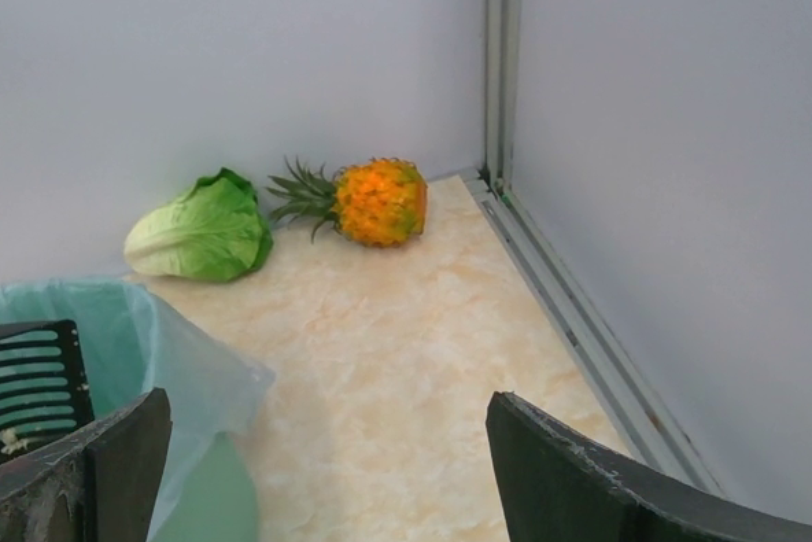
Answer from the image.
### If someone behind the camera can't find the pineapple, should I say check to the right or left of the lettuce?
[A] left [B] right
B

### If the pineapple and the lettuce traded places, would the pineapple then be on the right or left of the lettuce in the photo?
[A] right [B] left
B

